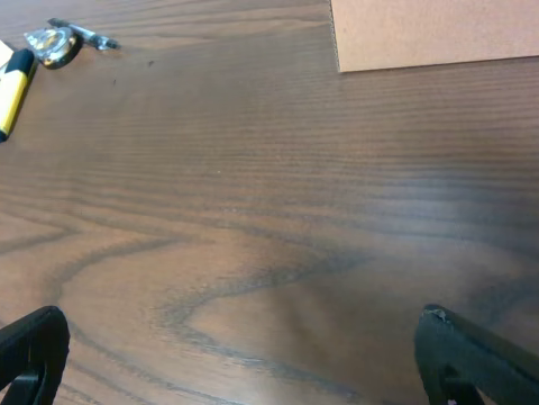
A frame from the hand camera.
The horizontal and vertical correction to target the container at x=464, y=34 is 5.0 inches to the right and 2.8 inches up.
The gripper's remaining advance to be level with the container at x=464, y=34 is 6.0 inches.
